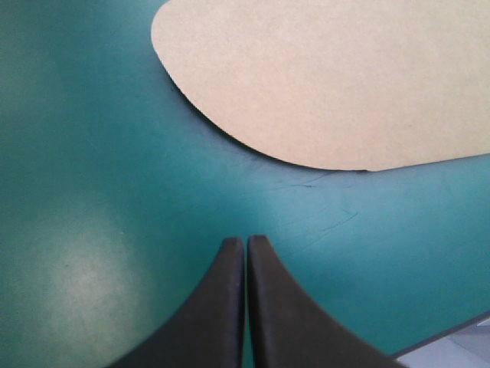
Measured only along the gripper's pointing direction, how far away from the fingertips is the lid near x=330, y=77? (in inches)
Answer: 3.5
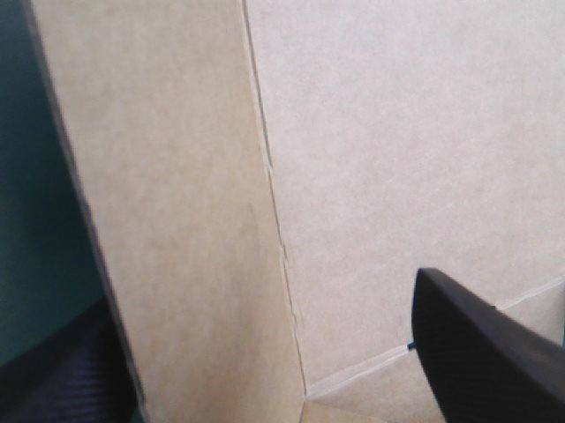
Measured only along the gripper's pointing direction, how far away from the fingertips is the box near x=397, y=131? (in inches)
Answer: 3.5
